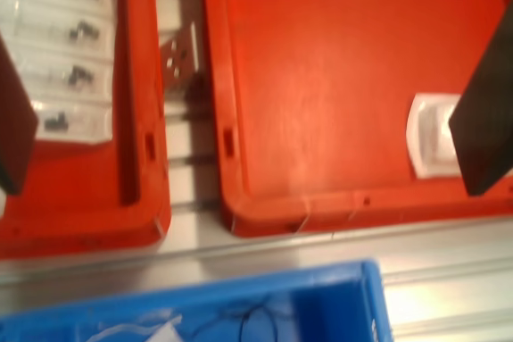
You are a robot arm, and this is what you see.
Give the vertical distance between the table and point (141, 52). Its height is 73 millimeters.
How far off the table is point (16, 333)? Its height is 113 millimeters.
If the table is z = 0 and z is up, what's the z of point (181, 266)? It's 0 millimeters up.
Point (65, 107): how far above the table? It's 23 millimeters up.
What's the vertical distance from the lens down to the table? It's 439 millimeters up.
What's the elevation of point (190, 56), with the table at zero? It's 37 millimeters up.
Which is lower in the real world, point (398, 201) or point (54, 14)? It's point (54, 14).
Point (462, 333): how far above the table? It's 0 millimeters up.
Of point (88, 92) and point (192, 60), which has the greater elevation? Point (192, 60) is higher.
